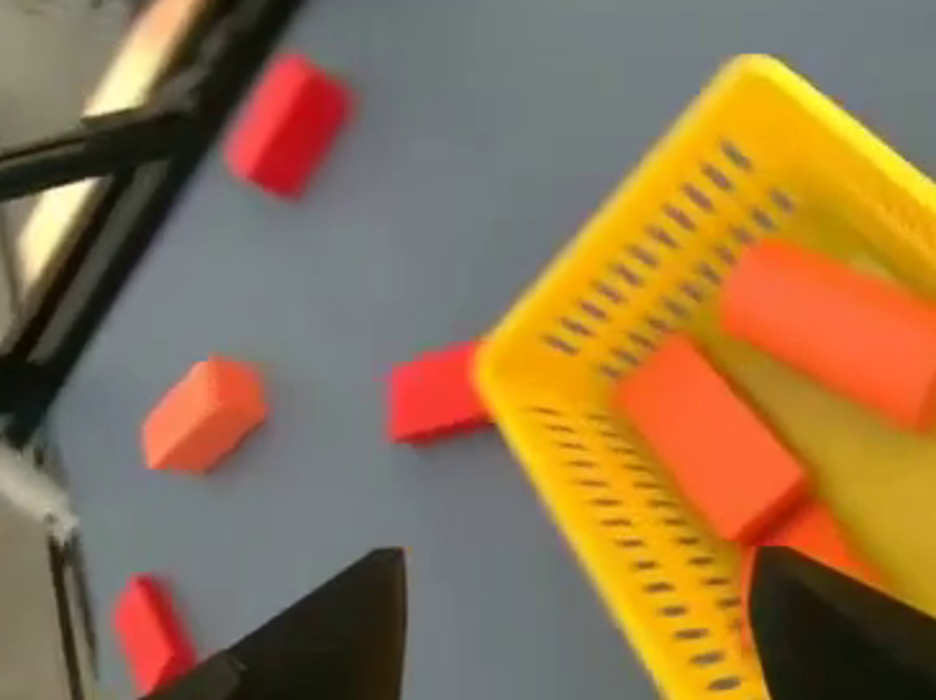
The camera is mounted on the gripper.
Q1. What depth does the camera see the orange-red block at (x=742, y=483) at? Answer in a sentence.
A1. That's 22.4 centimetres.

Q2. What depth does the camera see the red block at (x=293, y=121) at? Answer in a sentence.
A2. That's 39.4 centimetres.

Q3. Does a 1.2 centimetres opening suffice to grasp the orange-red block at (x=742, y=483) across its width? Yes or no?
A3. no

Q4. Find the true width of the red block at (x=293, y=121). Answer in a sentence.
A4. It's about 4.3 centimetres across.

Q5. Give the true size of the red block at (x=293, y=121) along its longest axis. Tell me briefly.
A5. Around 6.1 centimetres, longest side.

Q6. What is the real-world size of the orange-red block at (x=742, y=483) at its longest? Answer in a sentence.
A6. I'd say 6.0 centimetres.

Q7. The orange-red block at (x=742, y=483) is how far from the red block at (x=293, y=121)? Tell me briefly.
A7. approx 28.7 centimetres

